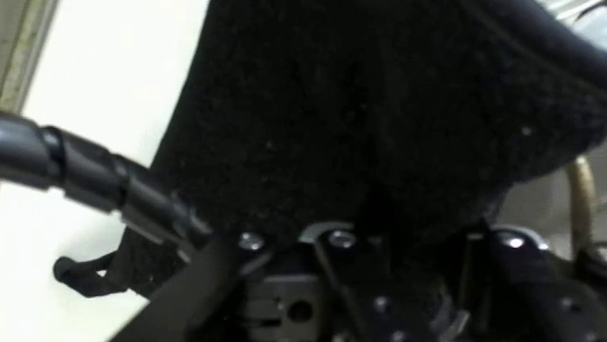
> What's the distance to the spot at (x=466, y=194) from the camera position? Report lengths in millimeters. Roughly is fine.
approx. 126 mm
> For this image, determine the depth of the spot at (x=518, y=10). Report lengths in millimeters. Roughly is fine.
approx. 99 mm
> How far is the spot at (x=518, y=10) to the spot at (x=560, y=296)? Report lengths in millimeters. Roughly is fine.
approx. 51 mm
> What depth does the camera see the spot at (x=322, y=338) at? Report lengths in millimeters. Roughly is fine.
approx. 96 mm
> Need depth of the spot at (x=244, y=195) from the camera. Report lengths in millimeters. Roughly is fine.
approx. 167 mm
